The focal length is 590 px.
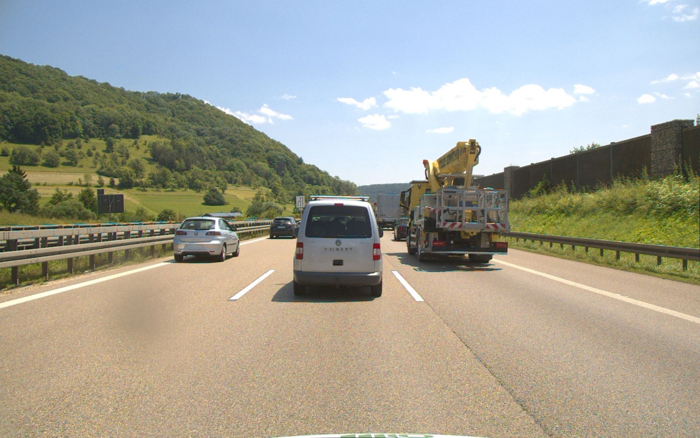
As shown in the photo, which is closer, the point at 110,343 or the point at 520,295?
the point at 110,343

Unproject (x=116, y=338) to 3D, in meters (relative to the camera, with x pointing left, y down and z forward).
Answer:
(2.98, 1.46, 7.33)

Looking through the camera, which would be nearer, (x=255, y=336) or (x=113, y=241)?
(x=255, y=336)

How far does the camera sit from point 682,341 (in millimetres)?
7340

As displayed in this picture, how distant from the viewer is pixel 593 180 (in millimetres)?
38452

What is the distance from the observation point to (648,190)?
27348mm

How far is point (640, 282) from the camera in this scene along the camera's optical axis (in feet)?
46.0

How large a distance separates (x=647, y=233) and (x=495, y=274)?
11.5m

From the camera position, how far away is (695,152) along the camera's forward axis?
91.0 feet

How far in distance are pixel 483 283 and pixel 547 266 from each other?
564 cm

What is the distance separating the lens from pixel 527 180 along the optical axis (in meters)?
51.9

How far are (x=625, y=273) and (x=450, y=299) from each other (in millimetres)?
7544

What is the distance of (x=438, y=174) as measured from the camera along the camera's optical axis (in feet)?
78.2

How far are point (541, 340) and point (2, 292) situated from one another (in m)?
10.7

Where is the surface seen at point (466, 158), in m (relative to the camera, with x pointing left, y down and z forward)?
(-3.40, -1.68, 18.13)

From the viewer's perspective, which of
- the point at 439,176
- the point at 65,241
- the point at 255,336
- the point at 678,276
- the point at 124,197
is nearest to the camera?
the point at 255,336

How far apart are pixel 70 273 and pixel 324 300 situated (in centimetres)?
859

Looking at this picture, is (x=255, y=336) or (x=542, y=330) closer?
(x=255, y=336)

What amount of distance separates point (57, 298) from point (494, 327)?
25.7 feet

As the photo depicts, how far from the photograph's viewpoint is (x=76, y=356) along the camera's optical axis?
6.33m

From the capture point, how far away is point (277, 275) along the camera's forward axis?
1539cm

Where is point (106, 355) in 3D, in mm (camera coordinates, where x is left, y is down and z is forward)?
(2742, 1464, 6478)

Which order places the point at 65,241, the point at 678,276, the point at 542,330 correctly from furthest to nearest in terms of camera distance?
the point at 65,241
the point at 678,276
the point at 542,330
